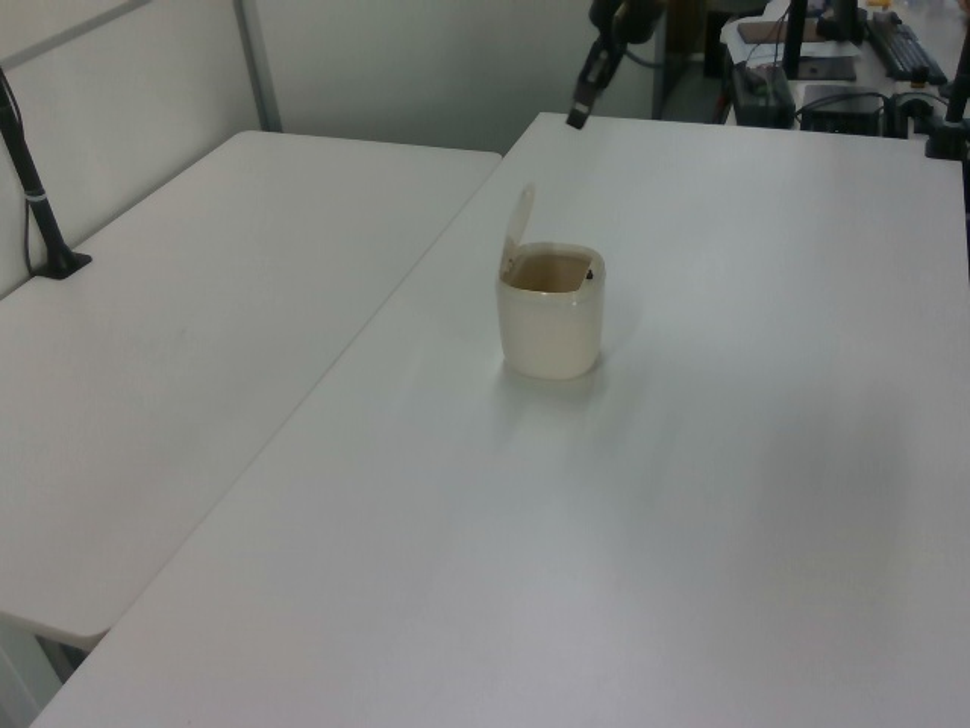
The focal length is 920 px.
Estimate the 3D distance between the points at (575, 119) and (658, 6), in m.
0.164
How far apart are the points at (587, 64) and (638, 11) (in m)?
0.092
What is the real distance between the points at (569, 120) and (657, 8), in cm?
17.4
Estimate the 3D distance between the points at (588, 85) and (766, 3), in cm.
22.4
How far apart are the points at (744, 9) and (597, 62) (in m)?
0.195
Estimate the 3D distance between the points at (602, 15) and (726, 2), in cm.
17.5
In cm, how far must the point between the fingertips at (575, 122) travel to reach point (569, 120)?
1.0
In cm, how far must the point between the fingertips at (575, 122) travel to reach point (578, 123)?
1.5
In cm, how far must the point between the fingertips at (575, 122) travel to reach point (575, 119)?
1.7
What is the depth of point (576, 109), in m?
1.079
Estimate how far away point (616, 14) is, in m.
0.970
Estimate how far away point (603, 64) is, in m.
1.005
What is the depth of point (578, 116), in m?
1.084
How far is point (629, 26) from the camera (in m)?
0.974
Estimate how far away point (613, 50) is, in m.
0.995
